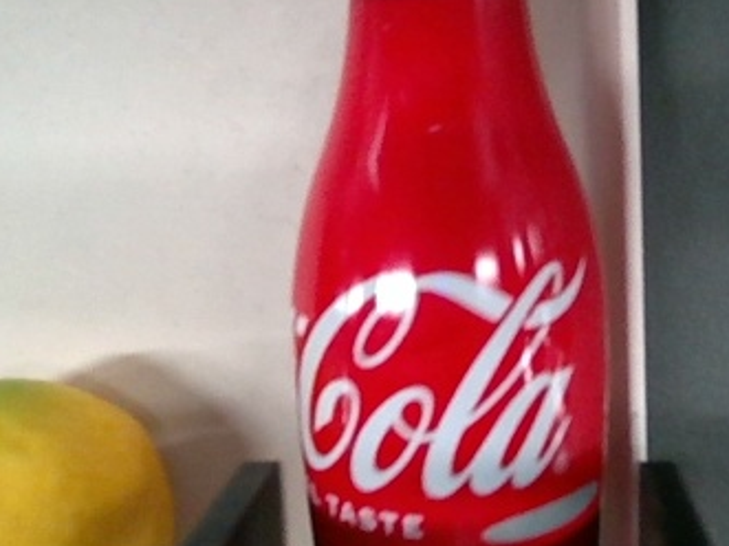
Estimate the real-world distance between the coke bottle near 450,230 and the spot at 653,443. Roughly 8.4 cm.
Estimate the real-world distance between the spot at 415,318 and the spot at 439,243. Roughly 1.1 cm.
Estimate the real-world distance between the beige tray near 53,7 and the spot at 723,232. Roughly 14.1 cm.
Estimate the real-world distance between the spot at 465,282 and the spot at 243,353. Roughly 7.5 cm.
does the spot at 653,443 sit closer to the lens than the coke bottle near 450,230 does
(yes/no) No
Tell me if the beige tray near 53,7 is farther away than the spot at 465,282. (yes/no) Yes
